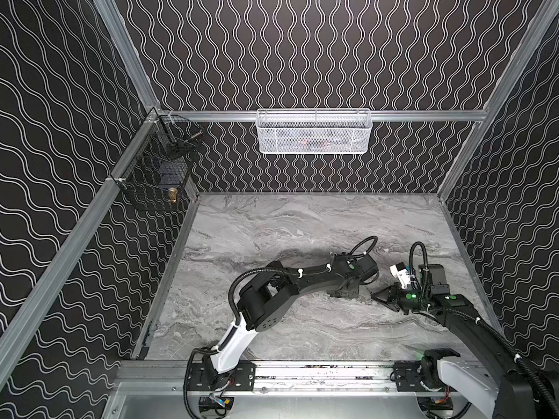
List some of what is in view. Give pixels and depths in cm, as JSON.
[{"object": "aluminium base rail", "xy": [183, 379], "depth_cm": 71.8}]
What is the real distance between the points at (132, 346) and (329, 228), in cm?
80.3
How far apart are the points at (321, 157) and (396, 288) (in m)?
0.63
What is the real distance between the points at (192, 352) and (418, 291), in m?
0.64
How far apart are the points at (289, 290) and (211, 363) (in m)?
0.32
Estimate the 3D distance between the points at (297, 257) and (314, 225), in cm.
17.0
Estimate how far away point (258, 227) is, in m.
1.10
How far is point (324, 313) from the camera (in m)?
0.88
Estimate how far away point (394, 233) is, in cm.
108.7
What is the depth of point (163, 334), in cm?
83.6
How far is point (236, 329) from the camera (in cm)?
57.0
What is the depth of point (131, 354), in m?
0.83
